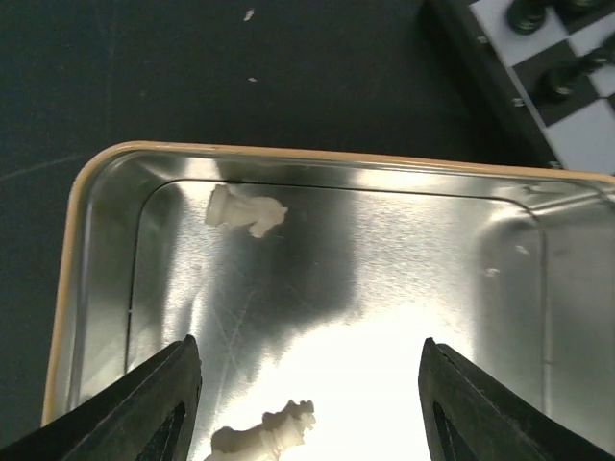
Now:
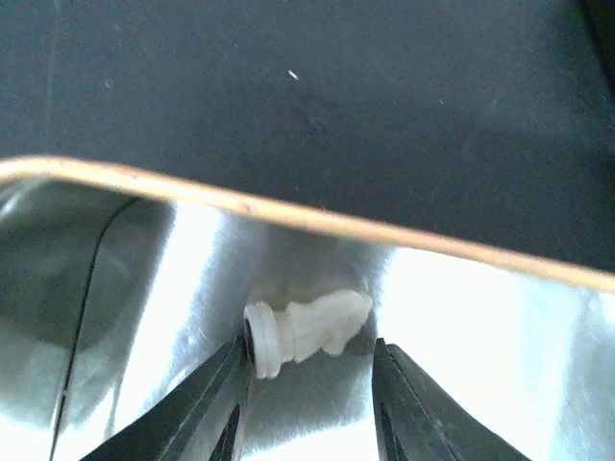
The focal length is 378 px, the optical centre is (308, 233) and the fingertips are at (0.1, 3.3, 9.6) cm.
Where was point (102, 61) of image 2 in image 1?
[138, 80]
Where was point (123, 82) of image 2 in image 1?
[151, 92]
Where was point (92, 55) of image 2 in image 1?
[132, 76]
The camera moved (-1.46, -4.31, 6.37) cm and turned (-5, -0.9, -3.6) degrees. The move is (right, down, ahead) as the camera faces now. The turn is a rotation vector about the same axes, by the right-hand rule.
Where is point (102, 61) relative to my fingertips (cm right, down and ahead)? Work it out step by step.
Match in image 1: (138, 80)
Lens distortion: small
Without the rotation = (138, 80) rotated by (5, 0.9, 3.6) degrees = (149, 31)
Parallax in x = 149 - 102 = 47 px
Pixels from centre = 149 - 308 = -159 px
Depth = (focal length * move right - pixels from centre * move ahead) / parallax = (378 * (-1.46) - (-159) * 6.37) / 47 = (-551.88 - (-1012.83)) / 47 = 460.95 / 47 = 9.8 cm
Right of the camera = (x - centre x) * depth / focal length = (102 - 308) * 9.8 / 378 = -5.3 cm
Down from the camera = (y - centre y) * depth / focal length = (61 - 233) * 9.8 / 378 = -4.5 cm
Offset = (right, down, depth) - fingertips = (-5.3, -4.5, 9.8) - (0.1, 3.3, 9.6) = (-5.4, -7.8, 0.2) cm
Between the fingers? no
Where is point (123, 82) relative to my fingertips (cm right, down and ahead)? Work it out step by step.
Match in image 1: (151, 92)
Lens distortion: small
Without the rotation = (151, 92) rotated by (5, 0.9, 3.6) degrees = (162, 44)
Parallax in x = 162 - 123 = 39 px
Pixels from centre = 162 - 308 = -146 px
Depth = (focal length * move right - pixels from centre * move ahead) / parallax = (378 * (-1.46) - (-146) * 6.37) / 39 = (-551.88 - (-930.02)) / 39 = 378.14 / 39 = 9.7 cm
Right of the camera = (x - centre x) * depth / focal length = (123 - 308) * 9.7 / 378 = -4.7 cm
Down from the camera = (y - centre y) * depth / focal length = (82 - 233) * 9.7 / 378 = -3.9 cm
Offset = (right, down, depth) - fingertips = (-4.7, -3.9, 9.7) - (0.1, 3.3, 9.6) = (-4.8, -7.2, 0.1) cm
Between the fingers? no
